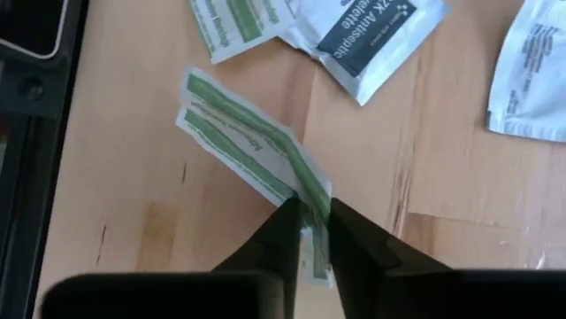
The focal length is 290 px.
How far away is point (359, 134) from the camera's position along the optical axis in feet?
0.285

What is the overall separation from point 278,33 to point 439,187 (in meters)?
0.069

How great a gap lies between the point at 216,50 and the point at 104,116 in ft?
0.135

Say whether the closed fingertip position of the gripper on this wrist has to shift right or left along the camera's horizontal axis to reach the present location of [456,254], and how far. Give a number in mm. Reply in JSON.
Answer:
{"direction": "right", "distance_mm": 43}

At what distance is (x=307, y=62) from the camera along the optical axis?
0.282 feet

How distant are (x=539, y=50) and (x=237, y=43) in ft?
0.301

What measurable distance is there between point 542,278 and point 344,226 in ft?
0.161

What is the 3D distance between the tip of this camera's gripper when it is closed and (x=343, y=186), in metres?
0.024

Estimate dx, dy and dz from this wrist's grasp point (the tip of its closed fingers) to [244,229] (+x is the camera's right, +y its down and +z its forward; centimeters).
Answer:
(-2.4, 0.3, -2.0)

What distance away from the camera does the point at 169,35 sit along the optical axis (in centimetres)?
8.9

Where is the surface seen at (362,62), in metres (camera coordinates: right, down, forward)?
(0.022, -0.028, 0.084)

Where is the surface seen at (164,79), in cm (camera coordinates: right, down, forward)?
(-3.9, -2.5, 8.9)

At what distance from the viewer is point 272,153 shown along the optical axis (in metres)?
0.096

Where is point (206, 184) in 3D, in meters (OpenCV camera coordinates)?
(-0.025, 0.008, 0.090)

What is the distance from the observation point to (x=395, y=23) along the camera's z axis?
8.5 cm

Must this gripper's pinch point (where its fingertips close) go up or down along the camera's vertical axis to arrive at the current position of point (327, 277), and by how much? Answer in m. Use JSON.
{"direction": "down", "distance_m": 0.019}

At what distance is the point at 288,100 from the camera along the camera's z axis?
3.45 inches

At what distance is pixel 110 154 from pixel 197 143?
0.027 m

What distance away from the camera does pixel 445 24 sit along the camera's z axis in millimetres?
86

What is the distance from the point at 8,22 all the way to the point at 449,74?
0.132m

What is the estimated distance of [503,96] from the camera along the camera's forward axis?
87 mm

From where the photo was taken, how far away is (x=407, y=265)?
0.191 feet
